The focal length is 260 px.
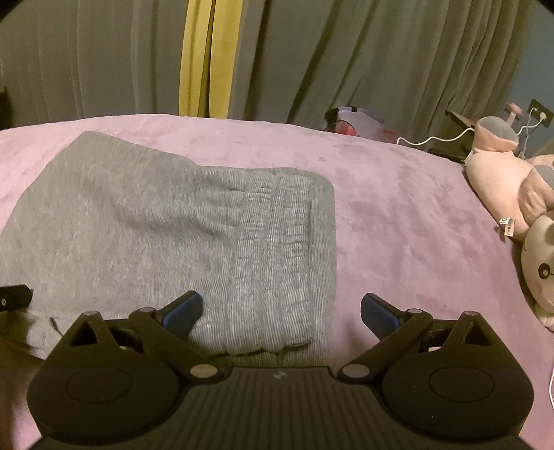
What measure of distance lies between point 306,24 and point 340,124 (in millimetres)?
467

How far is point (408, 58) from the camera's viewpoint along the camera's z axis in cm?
85.1

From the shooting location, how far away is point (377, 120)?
108.2 cm

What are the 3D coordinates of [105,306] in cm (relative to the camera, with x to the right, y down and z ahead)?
(-13.7, 5.7, 16.0)

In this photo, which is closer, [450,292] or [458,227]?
[450,292]

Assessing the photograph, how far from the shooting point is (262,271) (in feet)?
0.512

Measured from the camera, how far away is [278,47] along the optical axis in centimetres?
80.8

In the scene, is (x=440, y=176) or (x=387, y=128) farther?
(x=387, y=128)

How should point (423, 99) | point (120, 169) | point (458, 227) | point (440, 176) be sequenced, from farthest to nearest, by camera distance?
point (423, 99)
point (440, 176)
point (458, 227)
point (120, 169)

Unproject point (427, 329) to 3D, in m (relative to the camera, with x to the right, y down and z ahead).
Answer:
(0.050, 0.033, 0.075)

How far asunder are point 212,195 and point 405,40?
3.723ft

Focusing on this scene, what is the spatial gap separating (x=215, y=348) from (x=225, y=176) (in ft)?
0.441

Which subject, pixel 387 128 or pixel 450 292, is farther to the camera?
pixel 387 128

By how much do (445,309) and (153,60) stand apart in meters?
1.122

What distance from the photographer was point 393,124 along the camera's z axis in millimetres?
1114

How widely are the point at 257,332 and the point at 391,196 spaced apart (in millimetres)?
299

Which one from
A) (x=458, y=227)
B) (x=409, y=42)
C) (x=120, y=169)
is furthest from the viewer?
(x=409, y=42)

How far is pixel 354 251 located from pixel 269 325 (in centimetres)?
16.5

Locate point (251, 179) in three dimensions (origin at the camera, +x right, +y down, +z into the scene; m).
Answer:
(-0.026, -0.042, 0.203)

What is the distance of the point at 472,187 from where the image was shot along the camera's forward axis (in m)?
0.433

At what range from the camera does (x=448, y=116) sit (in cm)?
104.8

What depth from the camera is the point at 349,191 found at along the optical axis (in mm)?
346

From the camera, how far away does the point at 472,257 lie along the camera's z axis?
297mm
